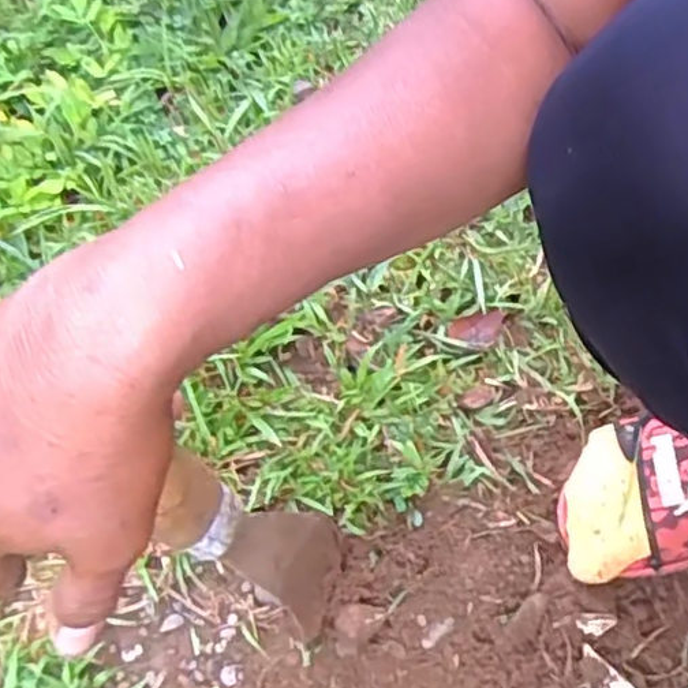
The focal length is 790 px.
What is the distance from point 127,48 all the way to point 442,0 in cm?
54.9

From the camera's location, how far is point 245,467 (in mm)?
621

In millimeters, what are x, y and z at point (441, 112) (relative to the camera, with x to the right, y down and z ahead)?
(35, -82, 271)

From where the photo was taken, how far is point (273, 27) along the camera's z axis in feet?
2.526

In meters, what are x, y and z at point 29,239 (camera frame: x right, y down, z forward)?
(-0.258, -0.089, 0.695)

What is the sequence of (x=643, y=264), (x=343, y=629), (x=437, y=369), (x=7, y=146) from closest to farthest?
(x=643, y=264)
(x=343, y=629)
(x=437, y=369)
(x=7, y=146)

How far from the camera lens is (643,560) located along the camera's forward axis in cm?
54.5

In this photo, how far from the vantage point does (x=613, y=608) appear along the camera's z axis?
557mm

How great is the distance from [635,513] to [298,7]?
573 millimetres

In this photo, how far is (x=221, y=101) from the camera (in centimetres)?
74.5

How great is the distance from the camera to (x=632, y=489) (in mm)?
544

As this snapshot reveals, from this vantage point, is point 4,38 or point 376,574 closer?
point 376,574

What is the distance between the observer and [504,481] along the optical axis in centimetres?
60.0

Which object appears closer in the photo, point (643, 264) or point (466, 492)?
point (643, 264)

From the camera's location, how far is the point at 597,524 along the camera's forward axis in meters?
0.551

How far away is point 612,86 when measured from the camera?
0.827ft

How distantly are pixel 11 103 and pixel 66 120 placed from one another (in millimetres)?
62

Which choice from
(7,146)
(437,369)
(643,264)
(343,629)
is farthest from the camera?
(7,146)

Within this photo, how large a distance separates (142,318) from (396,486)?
38.6 centimetres

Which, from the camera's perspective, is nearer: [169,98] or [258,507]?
[258,507]

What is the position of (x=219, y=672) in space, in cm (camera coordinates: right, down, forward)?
(-8.3, 22.8, 58.5)

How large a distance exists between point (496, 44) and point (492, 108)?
0.90 inches
